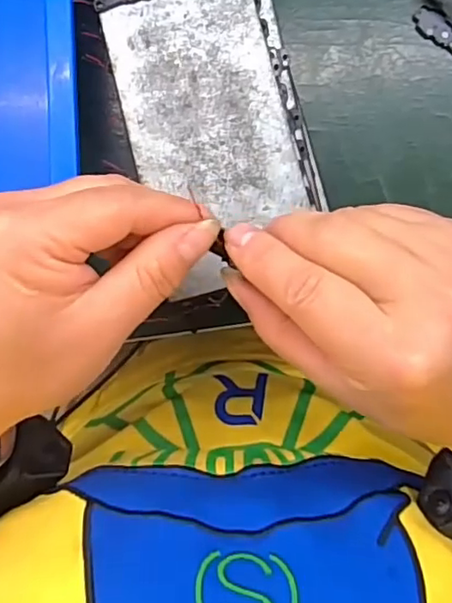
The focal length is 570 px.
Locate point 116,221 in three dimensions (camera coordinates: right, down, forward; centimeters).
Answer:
(-3.7, -2.9, 19.5)

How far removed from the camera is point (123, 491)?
0.26m

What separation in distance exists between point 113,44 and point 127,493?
21.0 centimetres

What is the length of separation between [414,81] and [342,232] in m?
0.17

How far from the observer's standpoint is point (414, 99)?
308 mm

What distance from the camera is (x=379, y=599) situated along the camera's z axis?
236 millimetres

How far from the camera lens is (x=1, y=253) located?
0.18m

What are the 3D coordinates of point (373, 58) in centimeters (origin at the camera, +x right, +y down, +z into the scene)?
(8.5, -14.1, 30.6)

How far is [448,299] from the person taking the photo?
0.18 metres

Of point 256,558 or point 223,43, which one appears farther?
point 223,43

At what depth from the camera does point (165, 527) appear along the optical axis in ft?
0.82

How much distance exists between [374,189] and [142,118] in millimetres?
132

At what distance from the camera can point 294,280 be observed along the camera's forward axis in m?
0.19

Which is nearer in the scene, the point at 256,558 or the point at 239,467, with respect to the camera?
the point at 256,558

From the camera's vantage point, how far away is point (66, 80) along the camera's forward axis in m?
0.27

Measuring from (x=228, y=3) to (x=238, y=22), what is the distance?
0.44 inches

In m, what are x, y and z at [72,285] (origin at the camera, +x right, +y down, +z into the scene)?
(-0.051, -0.008, 0.194)

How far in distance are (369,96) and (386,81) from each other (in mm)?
13

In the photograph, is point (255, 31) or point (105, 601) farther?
point (255, 31)

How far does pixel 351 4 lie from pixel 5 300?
253 millimetres

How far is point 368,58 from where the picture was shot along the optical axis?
0.31m
